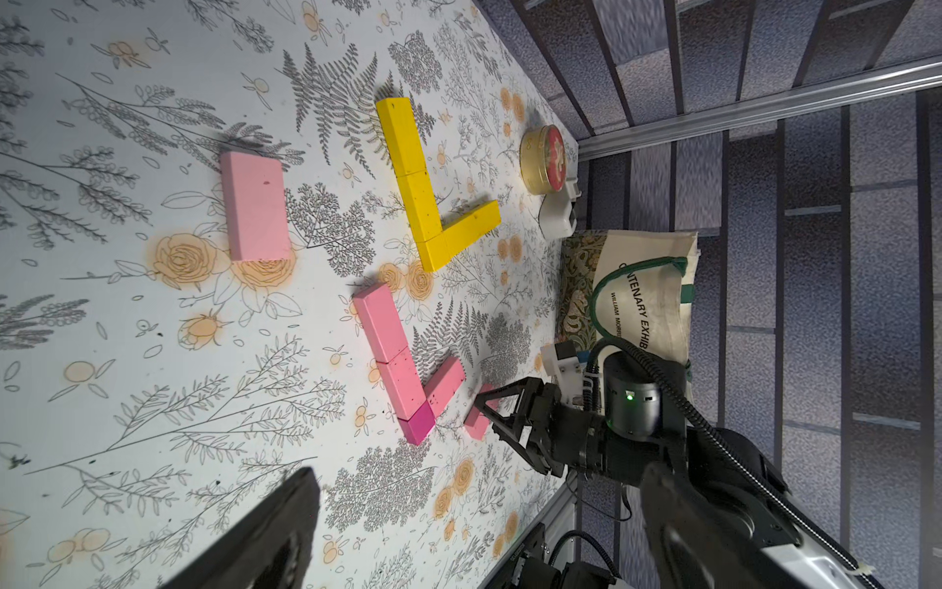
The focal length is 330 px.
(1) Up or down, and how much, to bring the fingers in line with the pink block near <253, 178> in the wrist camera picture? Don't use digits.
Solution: up fifty-five millimetres
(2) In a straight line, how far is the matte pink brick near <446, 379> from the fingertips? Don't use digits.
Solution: two hundred sixty-six millimetres
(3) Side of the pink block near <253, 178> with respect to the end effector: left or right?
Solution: left
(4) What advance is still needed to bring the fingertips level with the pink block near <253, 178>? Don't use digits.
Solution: one hundred forty-five millimetres
